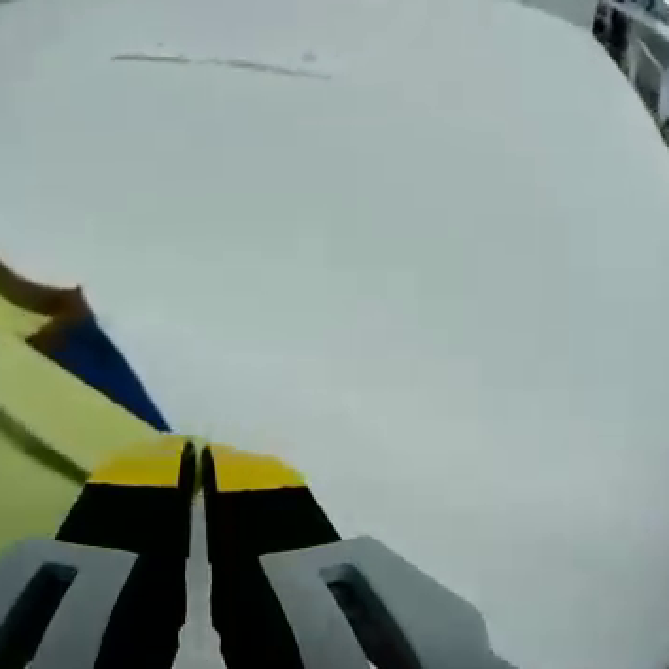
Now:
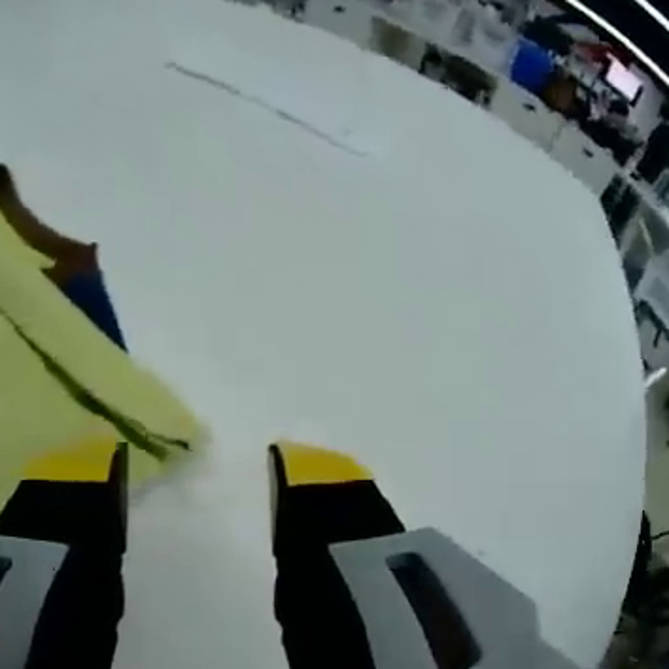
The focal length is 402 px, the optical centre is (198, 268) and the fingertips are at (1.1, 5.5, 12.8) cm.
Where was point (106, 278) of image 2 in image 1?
[101, 316]
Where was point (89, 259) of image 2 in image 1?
[79, 304]
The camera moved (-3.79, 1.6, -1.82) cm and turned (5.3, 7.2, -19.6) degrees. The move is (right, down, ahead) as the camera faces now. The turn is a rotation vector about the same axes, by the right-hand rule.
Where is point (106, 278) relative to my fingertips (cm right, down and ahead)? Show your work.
Same point in image 1: (101, 316)
Lens distortion: small
With the camera's turn undone = (101, 316) rotated by (-5.3, -7.2, 19.6) degrees = (27, 310)
Parallax in x = 27 − 106 = -79 px
Pixels from centre = 27 − 198 = -171 px
Depth = (focal length × move right − pixels from centre × move ahead) ÷ parallax = (402 × (-3.79) − (-171) × (-1.82)) ÷ (-79) = (-1523.58 − 311.22) ÷ (-79) = -1834.8 ÷ (-79) = 23.2 cm
Right of the camera = (x − centre x) × depth ÷ focal length = (106 − 198) × 23.2 ÷ 402 = -5.3 cm
Down from the camera = (y − centre y) × depth ÷ focal length = (278 − 268) × 23.2 ÷ 402 = 0.6 cm
From the fingertips = (right, down, depth) − fingertips = (-5.3, 0.6, 23.2) − (1.1, 5.5, 12.8) = (-6.4, -4.9, 10.4) cm
Would closing now pinch that exact spot? no
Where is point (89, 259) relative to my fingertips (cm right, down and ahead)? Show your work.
Same point in image 1: (79, 304)
Lens distortion: small
With the camera's turn undone = (79, 304) rotated by (-5.3, -7.2, 19.6) degrees = (9, 290)
Parallax in x = 9 − 89 = -80 px
Pixels from centre = 9 − 198 = -189 px
Depth = (focal length × move right − pixels from centre × move ahead) ÷ parallax = (402 × (-3.79) − (-189) × (-1.82)) ÷ (-80) = (-1523.58 − 343.98) ÷ (-80) = -1867.56 ÷ (-80) = 23.3 cm
Right of the camera = (x − centre x) × depth ÷ focal length = (89 − 198) × 23.3 ÷ 402 = -6.3 cm
Down from the camera = (y − centre y) × depth ÷ focal length = (259 − 268) × 23.3 ÷ 402 = -0.5 cm
From the fingertips = (right, down, depth) − fingertips = (-6.3, -0.5, 23.3) − (1.1, 5.5, 12.8) = (-7.4, -6.0, 10.5) cm
Would closing now pinch that exact spot? no
